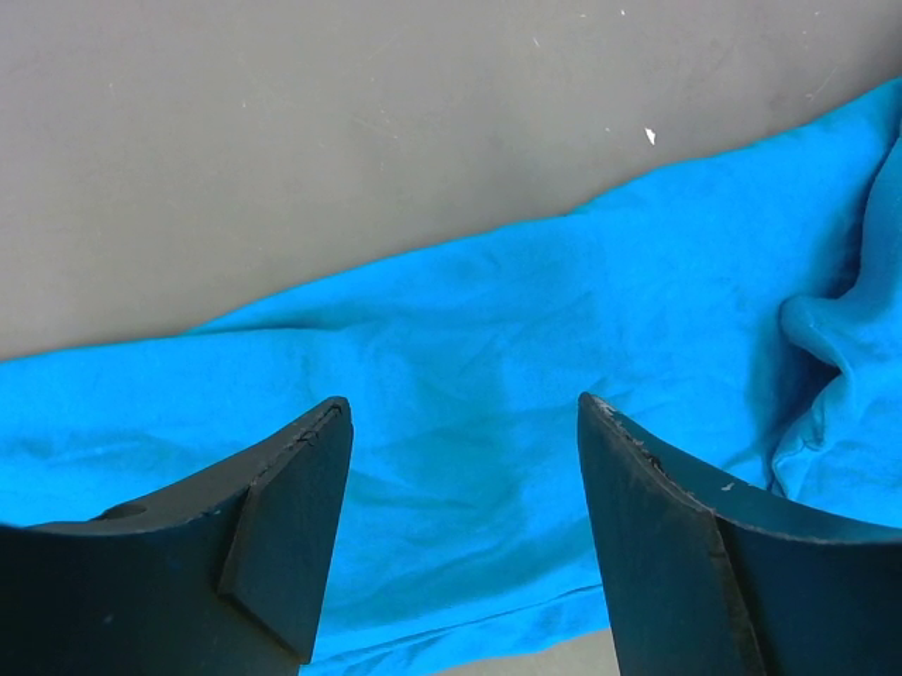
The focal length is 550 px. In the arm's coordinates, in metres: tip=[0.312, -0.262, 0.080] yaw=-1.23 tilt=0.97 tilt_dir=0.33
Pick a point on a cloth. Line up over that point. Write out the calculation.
Cloth: at (640, 299)
Where the gripper would land: (461, 406)
Error right in the picture ≈ 0.064 m
Error up in the picture ≈ 0.039 m
Picture right, in the arm's axes = (cos(yaw), sin(yaw)) = (cos(-1.23), sin(-1.23)) = (0.334, -0.942)
Picture up, in the arm's axes = (-sin(yaw), cos(yaw)) = (0.942, 0.334)
Move = error right * picture right + error up * picture up = 0.064 * (0.334, -0.942) + 0.039 * (0.942, 0.334) = (0.058, -0.047) m
Target = tip + move = (0.312, -0.262) + (0.058, -0.047) = (0.370, -0.309) m
Distance to move = sqrt(0.058^2 + (-0.047)^2) = 0.075 m
Lined up already (within 0.02 m)? 0.075 >= 0.02, so no
